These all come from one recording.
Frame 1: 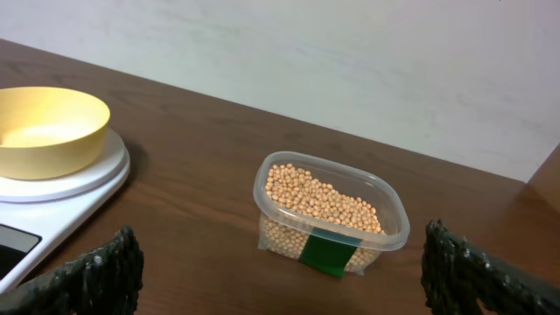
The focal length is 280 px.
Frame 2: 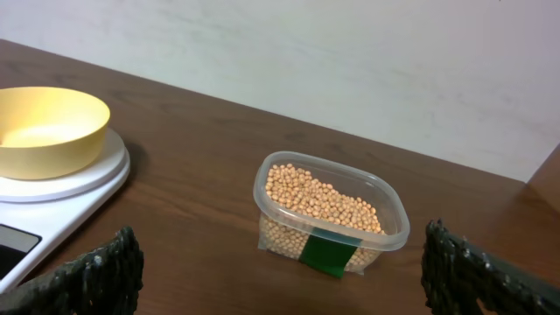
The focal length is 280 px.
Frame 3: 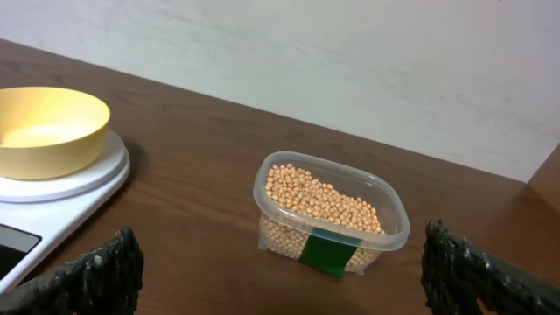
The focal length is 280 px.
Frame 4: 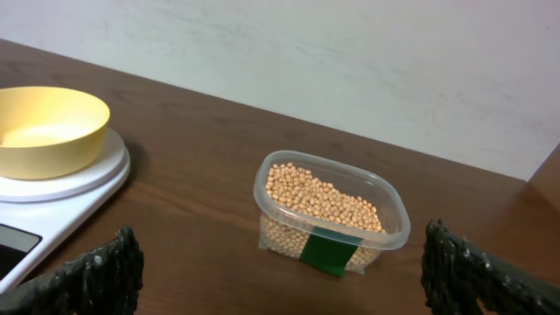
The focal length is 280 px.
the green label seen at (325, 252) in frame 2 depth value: 27.7 cm
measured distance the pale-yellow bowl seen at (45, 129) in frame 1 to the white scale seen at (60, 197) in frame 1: 9.7 cm
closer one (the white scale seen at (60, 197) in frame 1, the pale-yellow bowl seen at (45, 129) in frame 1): the white scale
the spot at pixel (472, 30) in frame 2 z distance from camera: 50.2 cm
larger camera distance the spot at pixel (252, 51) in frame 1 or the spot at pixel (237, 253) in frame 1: the spot at pixel (252, 51) in frame 1
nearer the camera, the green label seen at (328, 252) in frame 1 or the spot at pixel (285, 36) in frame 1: the green label seen at (328, 252) in frame 1
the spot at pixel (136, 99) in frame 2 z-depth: 53.5 cm
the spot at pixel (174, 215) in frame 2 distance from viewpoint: 31.6 cm
